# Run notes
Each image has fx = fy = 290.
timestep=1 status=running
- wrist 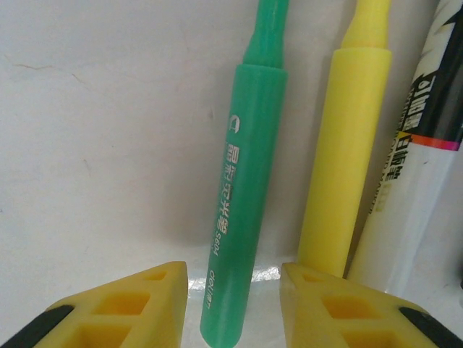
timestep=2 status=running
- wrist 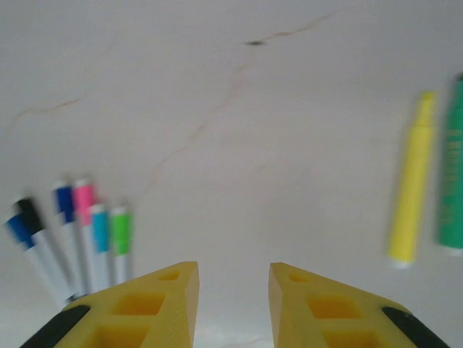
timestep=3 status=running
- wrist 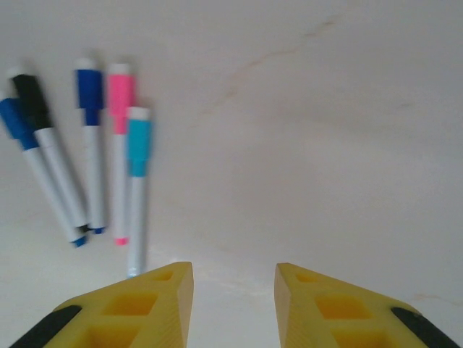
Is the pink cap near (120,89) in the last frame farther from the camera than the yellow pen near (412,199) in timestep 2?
no
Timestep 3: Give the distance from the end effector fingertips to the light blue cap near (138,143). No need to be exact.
0.11 m
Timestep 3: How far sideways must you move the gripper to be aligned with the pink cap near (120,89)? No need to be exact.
0.07 m left
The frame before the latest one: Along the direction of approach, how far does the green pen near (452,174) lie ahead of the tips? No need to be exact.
0.10 m
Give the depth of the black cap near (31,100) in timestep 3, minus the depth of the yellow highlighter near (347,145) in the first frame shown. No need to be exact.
0.10 m
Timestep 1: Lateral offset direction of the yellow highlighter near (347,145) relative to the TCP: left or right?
right
